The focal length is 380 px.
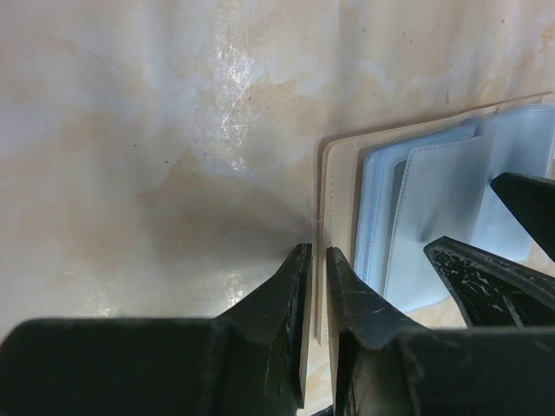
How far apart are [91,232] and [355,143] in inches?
3.61

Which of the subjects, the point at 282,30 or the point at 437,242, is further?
the point at 437,242

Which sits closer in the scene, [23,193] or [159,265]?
[23,193]

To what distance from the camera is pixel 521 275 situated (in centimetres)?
12.8

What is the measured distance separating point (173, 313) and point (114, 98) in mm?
74

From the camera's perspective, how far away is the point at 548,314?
11.9cm

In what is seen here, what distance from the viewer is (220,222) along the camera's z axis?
0.415 feet

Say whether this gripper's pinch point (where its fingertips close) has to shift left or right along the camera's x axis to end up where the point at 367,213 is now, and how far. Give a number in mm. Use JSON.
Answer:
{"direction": "right", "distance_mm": 22}

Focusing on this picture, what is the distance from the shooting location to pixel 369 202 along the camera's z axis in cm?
15.1

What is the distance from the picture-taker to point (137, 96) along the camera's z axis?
9.8 centimetres

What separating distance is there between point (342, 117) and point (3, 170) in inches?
3.83

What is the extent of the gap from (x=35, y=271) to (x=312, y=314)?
0.361ft

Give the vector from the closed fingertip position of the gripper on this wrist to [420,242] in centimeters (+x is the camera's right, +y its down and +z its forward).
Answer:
(5.3, -0.3, 2.6)

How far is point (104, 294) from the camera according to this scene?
118 mm

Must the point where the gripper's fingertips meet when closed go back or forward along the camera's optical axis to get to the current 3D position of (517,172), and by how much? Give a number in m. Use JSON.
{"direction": "forward", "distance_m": 0.044}

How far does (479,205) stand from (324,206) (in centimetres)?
9.7

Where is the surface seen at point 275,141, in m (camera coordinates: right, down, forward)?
(0.000, -0.022, 0.123)

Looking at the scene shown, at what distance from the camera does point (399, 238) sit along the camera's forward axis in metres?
0.166

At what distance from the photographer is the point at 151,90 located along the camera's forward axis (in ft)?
0.326

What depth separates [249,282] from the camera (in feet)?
0.472

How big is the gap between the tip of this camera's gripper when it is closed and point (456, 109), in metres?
0.091

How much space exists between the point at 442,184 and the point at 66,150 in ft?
0.476

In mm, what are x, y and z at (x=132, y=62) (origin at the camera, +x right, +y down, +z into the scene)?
(-35, -35, 95)

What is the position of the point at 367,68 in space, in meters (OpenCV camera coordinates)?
(0.031, -0.048, 0.128)

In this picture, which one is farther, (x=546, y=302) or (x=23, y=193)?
(x=546, y=302)

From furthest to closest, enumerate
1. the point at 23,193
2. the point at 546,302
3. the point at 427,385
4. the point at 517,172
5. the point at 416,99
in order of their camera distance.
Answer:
the point at 517,172, the point at 416,99, the point at 546,302, the point at 23,193, the point at 427,385

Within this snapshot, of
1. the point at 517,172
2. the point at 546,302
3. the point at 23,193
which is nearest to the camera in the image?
the point at 23,193
